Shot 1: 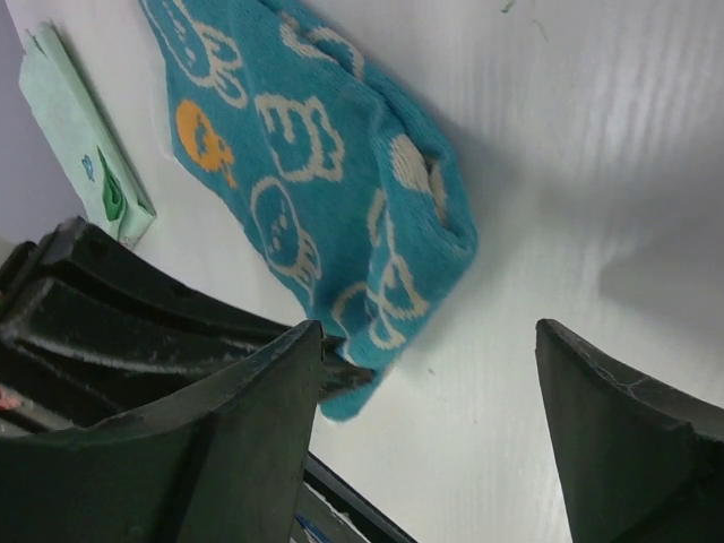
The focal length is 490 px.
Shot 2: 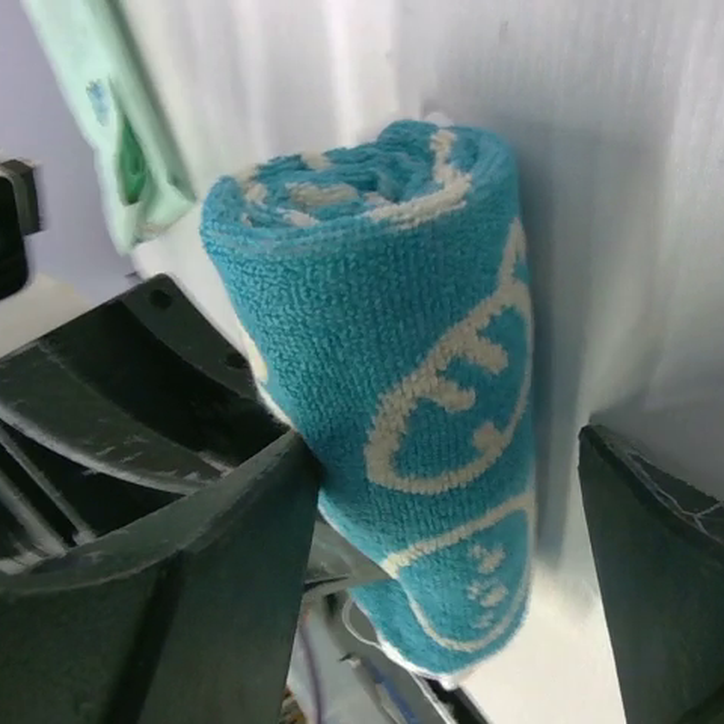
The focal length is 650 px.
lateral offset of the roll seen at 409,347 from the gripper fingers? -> Measured sideways from the fingers, the position of the roll seen at 409,347 is 0.007 metres to the left.
